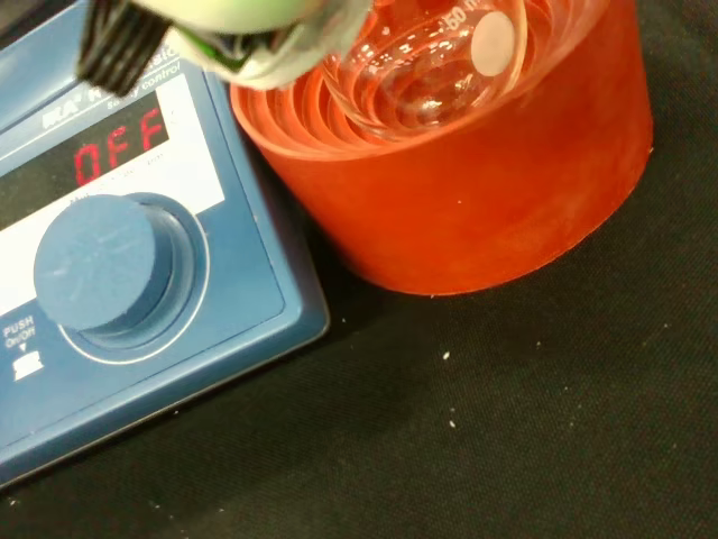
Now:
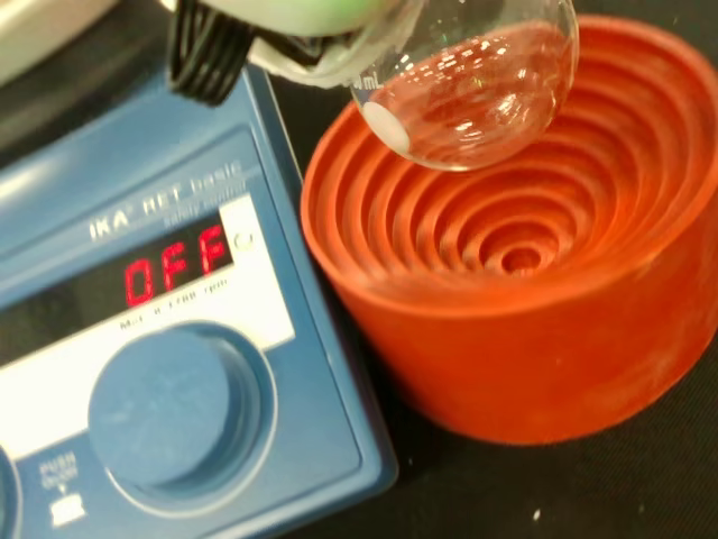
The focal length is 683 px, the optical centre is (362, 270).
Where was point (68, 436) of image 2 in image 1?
[27, 302]
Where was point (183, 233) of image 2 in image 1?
[125, 115]
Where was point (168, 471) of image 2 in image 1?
[104, 316]
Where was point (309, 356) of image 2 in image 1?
[236, 217]
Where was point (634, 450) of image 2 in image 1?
[548, 293]
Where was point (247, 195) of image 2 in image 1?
[181, 75]
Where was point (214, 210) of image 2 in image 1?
[152, 91]
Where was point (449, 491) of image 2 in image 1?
[379, 342]
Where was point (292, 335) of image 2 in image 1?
[222, 199]
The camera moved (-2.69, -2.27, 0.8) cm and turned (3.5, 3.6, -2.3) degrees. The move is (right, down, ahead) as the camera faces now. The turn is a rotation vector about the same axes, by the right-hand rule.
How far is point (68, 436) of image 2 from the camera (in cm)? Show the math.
Same point in image 1: (27, 302)
Lens distortion: small
Corrected for the turn = (27, 302) rotated by (-3.5, -3.6, 2.3) degrees = (-32, 331)
Disparity in y = 331 − 436 = -105 px
Pixels from centre = 331 − 270 = 61 px
Depth = (focal length × move down − pixels from centre × move ahead) / disparity = (683 × (-2.27) − 61 × 0.8) / (-105) = (-1550.41 − 48.8) / (-105) = -1599.21 / (-105) = 15.2 cm
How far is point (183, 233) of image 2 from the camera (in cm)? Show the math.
Same point in image 1: (125, 115)
Lens distortion: small
Corrected for the turn = (125, 115) rotated by (-3.5, -3.6, 2.3) degrees = (85, 145)
Disparity in x = 85 − 183 = -98 px
Pixels from centre = 85 − 362 = -277 px
Depth = (focal length × move right − pixels from centre × move ahead) / disparity = (683 × (-2.69) − (-277) × 0.8) / (-98) = (-1837.27 − (-221.6)) / (-98) = -1615.67 / (-98) = 16.5 cm
